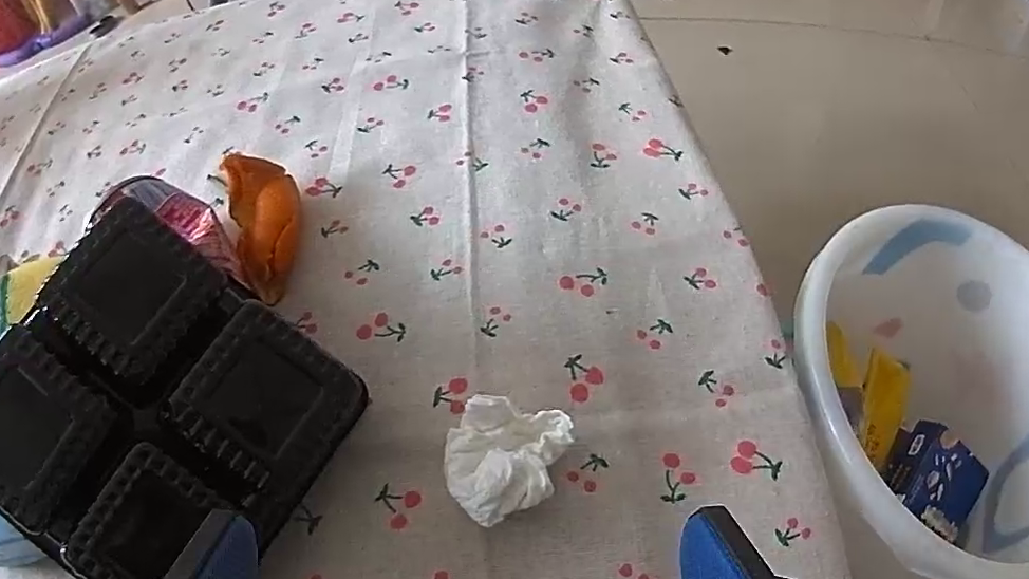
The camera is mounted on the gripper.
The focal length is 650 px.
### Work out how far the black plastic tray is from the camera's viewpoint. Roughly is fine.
Maybe 174 mm.

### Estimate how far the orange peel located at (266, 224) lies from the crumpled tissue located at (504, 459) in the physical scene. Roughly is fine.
Straight line: 143 mm.

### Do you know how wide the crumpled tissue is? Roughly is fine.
Just about 34 mm.

